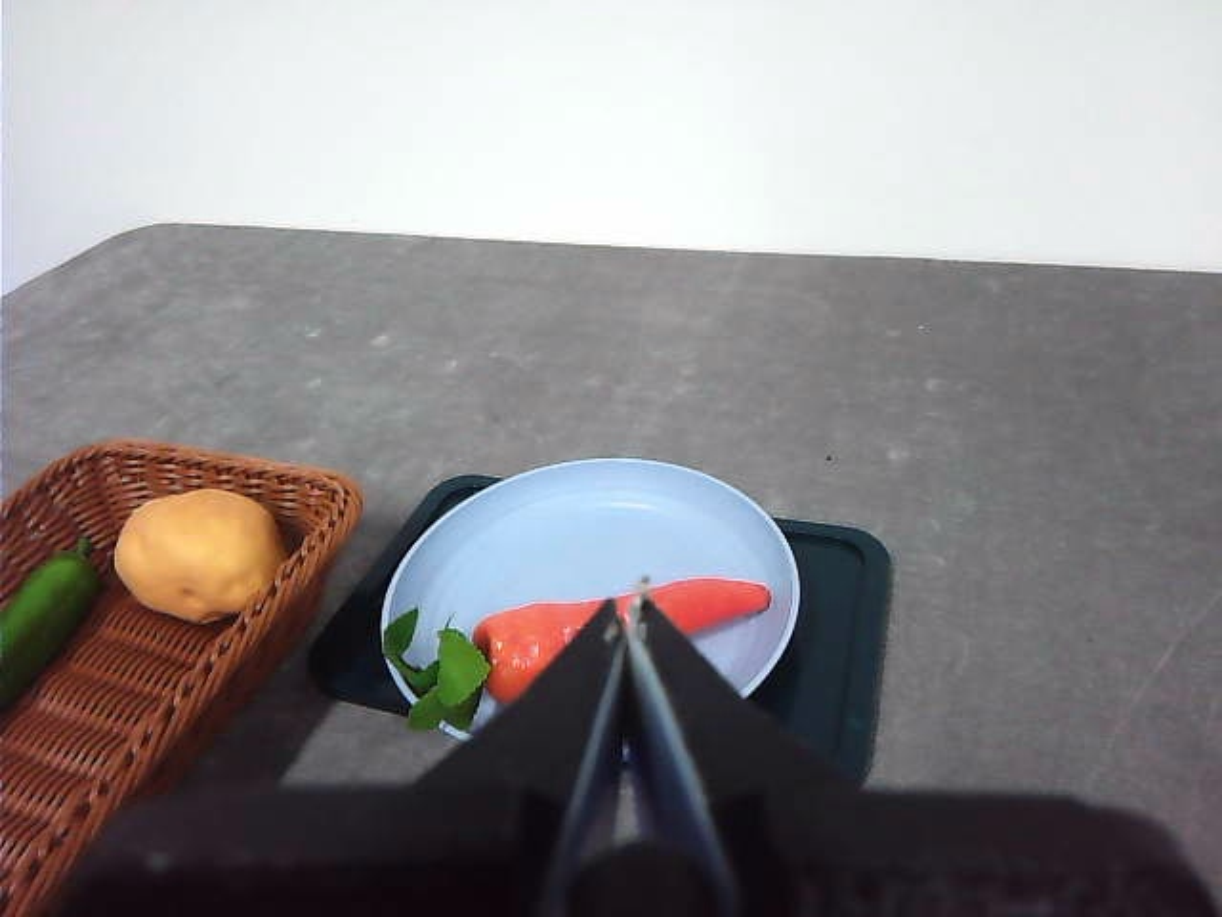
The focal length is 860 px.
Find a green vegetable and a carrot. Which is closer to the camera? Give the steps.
Green vegetable: pixel (39, 612), depth ≈ 41.3 cm
Carrot: pixel (543, 631), depth ≈ 37.4 cm
Compare the depths: 37.4 < 41.3
Answer: carrot
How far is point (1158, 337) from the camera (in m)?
0.597
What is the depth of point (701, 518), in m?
0.463
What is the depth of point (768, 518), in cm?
43.6
